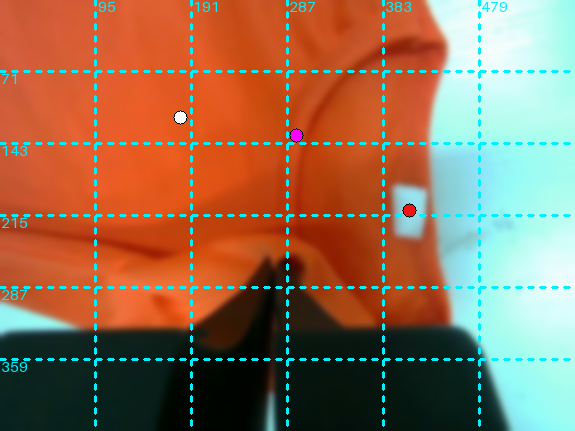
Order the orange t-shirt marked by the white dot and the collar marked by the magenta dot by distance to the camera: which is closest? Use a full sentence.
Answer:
Of the collar marked by the magenta dot and the orange t-shirt marked by the white dot, the one nearer the lens is the collar.
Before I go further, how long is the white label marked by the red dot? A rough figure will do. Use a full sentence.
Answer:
In the real world, the longest dimension of the white label marked by the red dot is about 3 centimeters.
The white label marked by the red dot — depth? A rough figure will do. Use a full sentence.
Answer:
Judging by eye, the white label marked by the red dot is 18 centimeters from the camera.
